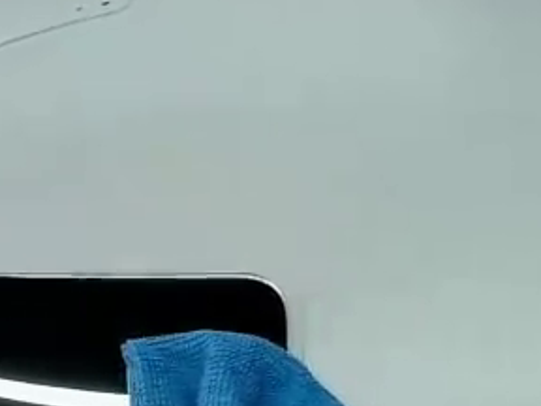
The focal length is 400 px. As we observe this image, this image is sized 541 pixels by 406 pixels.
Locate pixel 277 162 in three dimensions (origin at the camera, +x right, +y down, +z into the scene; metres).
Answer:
(0.004, -0.021, 0.210)

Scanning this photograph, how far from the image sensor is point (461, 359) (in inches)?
5.65

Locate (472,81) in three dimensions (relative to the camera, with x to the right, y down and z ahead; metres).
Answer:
(0.160, -0.099, 0.272)

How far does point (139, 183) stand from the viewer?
20.4cm

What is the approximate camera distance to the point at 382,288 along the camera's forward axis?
0.164 meters

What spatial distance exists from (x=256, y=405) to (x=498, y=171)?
194mm

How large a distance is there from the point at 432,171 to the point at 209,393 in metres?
0.167

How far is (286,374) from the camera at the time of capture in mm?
116

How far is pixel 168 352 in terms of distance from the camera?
11.2 cm

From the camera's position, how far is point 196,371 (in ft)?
0.359

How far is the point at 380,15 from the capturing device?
0.337 m

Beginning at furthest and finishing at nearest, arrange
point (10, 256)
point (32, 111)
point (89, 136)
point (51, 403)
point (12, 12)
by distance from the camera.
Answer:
point (12, 12) → point (32, 111) → point (89, 136) → point (10, 256) → point (51, 403)

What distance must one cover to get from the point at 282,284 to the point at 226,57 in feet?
0.624

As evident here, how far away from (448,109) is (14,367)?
290mm

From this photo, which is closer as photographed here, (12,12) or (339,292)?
(339,292)

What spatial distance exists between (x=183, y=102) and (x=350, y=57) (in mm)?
130

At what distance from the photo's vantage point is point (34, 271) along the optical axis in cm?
16.8

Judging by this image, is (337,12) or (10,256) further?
(337,12)

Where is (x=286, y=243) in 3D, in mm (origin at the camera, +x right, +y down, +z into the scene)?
(7, 18, 178)

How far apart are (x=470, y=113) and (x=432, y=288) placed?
14.4 cm

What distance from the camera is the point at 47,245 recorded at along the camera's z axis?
0.178 metres

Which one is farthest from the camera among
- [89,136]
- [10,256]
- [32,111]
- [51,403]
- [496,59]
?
[496,59]

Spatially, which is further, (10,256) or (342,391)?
(10,256)
